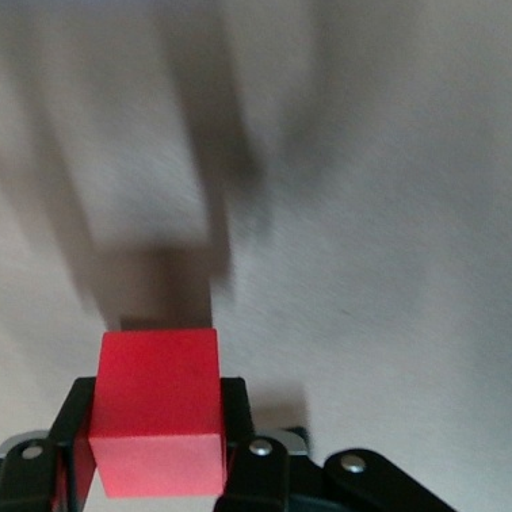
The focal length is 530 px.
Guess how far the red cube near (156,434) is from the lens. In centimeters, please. 13.7cm, roughly.
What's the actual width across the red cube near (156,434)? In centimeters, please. I'd estimate 3.5cm.
